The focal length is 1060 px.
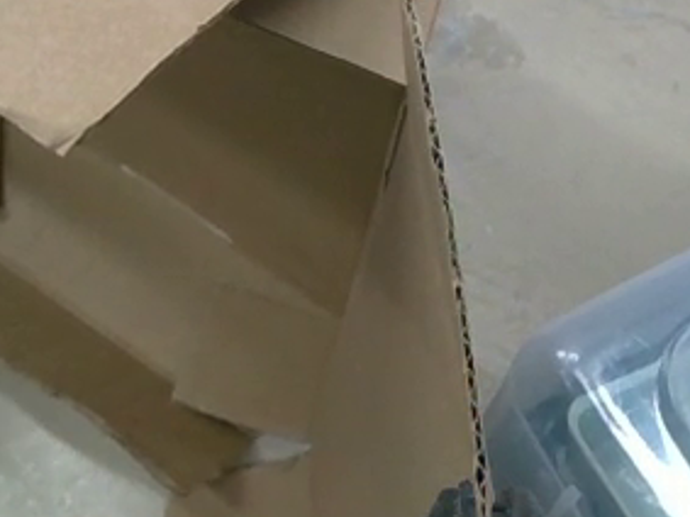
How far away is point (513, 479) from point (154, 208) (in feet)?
0.843

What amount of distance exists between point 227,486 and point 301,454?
0.031 meters

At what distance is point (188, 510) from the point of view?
42.7 cm

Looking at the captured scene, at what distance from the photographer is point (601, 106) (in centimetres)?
51.8

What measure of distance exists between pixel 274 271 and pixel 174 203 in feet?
0.172

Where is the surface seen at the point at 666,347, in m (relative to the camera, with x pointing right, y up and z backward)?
(0.072, -0.020, -0.230)

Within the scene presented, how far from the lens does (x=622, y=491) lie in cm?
22.2

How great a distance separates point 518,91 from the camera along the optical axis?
524 millimetres

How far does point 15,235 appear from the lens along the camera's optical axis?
1.561ft

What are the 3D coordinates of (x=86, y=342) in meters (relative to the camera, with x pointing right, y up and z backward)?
(-0.105, -0.035, -0.458)

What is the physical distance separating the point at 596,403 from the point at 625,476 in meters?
0.017

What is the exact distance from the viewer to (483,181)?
19.69 inches

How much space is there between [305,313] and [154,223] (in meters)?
0.076

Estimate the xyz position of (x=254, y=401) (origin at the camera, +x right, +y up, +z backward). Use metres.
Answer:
(-0.035, -0.058, -0.441)

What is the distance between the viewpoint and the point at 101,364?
0.452 metres

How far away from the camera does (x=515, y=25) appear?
1.783ft

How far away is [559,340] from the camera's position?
0.783ft
